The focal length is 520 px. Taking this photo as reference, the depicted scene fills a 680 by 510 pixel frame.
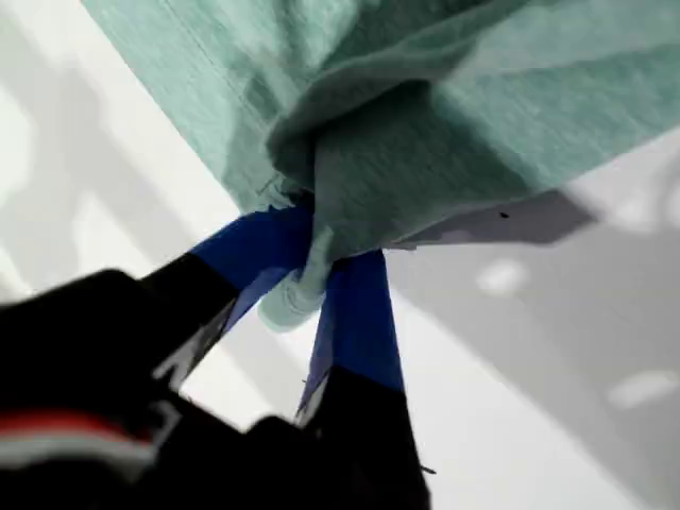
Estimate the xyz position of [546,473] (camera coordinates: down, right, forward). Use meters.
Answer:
(0.067, 0.064, 0.161)

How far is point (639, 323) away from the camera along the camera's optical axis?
122 millimetres

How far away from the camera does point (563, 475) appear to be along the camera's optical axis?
0.518 ft

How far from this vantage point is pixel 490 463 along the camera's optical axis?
6.67 inches

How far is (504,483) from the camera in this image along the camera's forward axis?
17.2cm

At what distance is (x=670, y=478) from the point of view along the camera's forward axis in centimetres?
14.0

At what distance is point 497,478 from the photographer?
172 millimetres

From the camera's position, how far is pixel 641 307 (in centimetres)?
12.0

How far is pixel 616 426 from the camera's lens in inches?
5.49

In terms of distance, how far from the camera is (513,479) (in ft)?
0.553

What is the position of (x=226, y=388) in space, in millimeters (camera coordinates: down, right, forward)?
(61, -50, 238)
